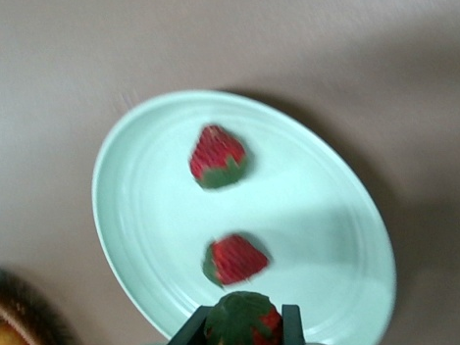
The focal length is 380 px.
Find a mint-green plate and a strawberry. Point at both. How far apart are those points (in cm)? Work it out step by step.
Mint-green plate: at (301, 203), depth: about 21.4 cm
Strawberry: at (242, 324), depth: about 13.3 cm
Gap in the image plane: about 4.7 cm
Depth gap = 21.4 - 13.3 = 8.1 cm
Total distance = sqrt(gap in the image plane^2 + depth gap^2) = sqrt(4.7^2 + 8.1^2) = 9.4 cm
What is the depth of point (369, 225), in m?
0.188
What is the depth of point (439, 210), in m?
0.192
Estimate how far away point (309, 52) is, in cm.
18.7
